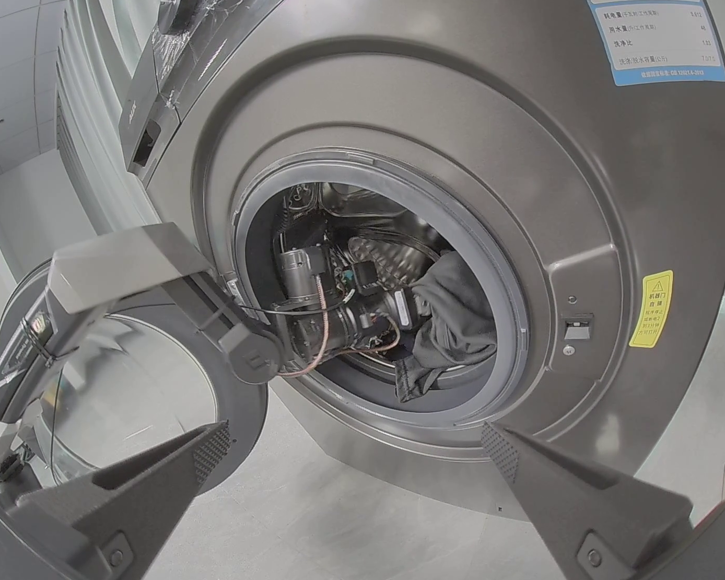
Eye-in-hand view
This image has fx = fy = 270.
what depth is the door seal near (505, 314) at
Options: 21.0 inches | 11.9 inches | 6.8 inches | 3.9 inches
6.8 inches

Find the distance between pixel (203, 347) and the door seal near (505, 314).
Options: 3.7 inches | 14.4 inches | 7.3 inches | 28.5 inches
14.4 inches

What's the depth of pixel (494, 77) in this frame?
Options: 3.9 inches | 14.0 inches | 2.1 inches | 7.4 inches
3.9 inches

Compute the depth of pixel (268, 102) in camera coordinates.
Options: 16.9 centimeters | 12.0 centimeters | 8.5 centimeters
16.9 centimeters

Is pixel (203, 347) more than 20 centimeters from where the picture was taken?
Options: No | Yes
Yes

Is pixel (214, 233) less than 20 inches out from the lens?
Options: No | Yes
Yes

